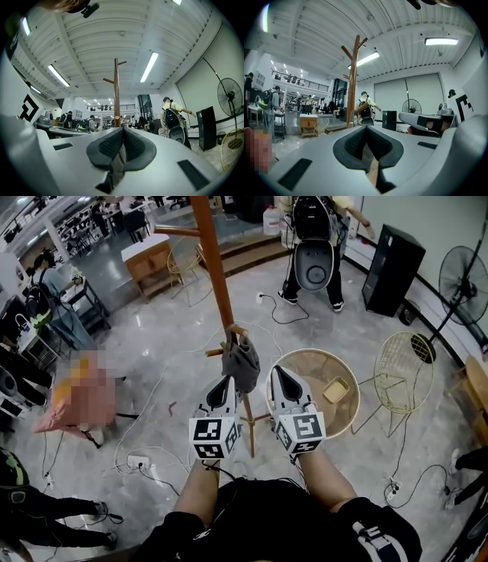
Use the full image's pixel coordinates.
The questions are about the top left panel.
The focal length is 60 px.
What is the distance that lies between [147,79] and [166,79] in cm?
127.8

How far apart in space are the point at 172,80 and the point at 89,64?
4161mm

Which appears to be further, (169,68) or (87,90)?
(87,90)

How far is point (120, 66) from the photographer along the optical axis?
6.978 ft

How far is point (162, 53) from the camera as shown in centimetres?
154.3

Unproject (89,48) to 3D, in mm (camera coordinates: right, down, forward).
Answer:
(-1059, -1558, 1326)

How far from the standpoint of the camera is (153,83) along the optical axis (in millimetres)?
2520

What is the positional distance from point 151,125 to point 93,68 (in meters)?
4.568

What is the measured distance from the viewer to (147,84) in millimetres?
3308

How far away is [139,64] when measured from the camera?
6.568 feet

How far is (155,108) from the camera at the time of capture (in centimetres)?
424.4

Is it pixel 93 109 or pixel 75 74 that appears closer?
pixel 75 74

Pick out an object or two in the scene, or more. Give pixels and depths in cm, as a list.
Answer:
- pole (116, 91): 37.0 cm

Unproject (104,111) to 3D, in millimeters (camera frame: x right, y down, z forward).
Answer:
(-1650, 1207, 5186)

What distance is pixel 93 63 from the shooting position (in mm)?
1843

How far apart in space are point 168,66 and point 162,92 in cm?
195.5

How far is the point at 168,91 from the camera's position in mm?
2958
